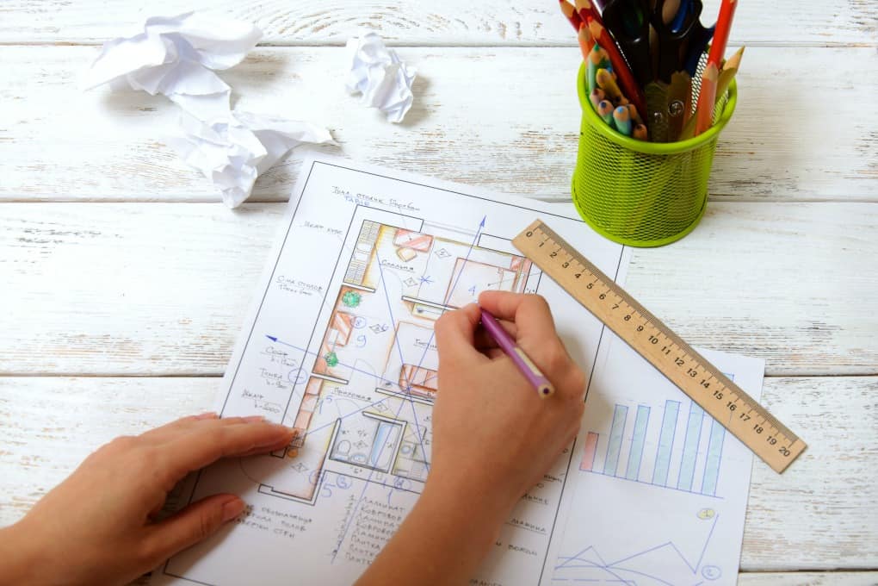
**How far is the surface at column 710, row 461 from me, looking through this camera?**
That's 68.1 cm.

**Seen from the camera, which is farther off, the surface at column 35, row 78 or the green mesh pencil holder?**
The farther one is the surface at column 35, row 78.

**How far into the scene is the purple pen, counting from the camera?**
It's 66.4 cm away.

**please estimate depth for the wooden ruler**
Its depth is about 70.6 cm.

